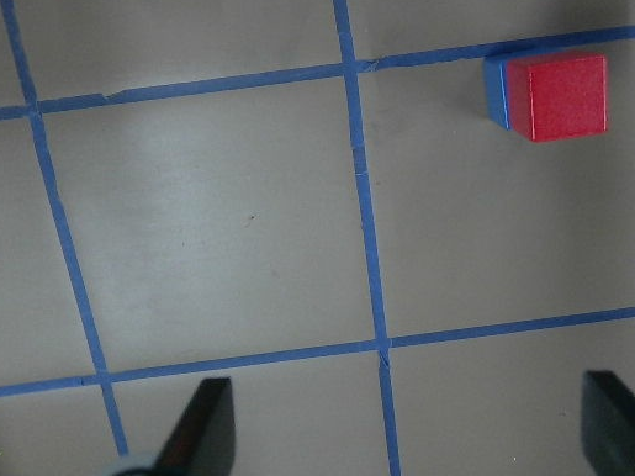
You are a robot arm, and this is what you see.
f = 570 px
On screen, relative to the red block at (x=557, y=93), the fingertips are lower.
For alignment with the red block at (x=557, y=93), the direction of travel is right.
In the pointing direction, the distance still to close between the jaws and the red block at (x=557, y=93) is 8.0 in.
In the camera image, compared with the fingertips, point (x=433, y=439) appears lower.
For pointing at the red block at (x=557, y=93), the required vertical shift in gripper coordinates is up.
